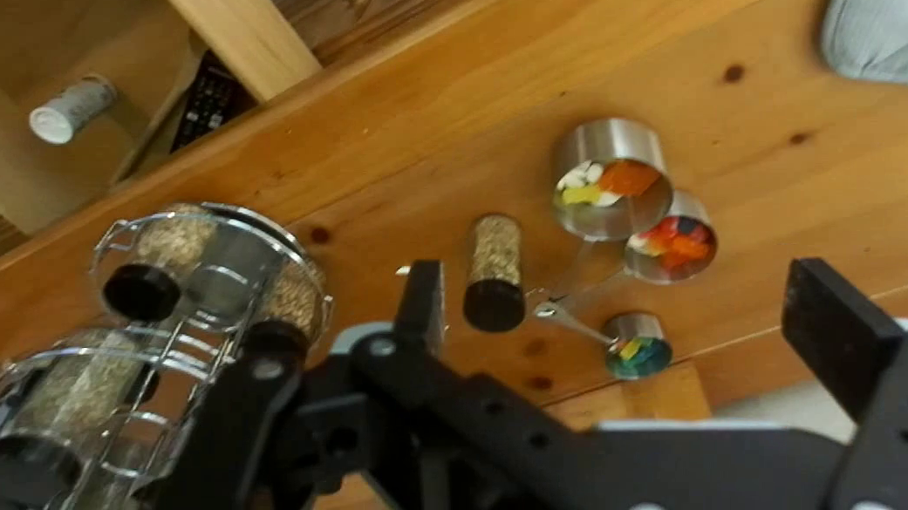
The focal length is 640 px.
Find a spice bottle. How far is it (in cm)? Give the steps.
Pixel: (495, 295)
Edges: (469, 272), (521, 272)
Apparent size = 521 − 469 = 52 px
Actual size ≈ 3.7 cm
Depth = focal length × actual size ÷ apparent size = 640 × 3.7 ÷ 52 = 45.5 cm
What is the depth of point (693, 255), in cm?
50.0
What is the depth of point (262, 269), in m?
0.508
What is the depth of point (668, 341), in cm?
59.3
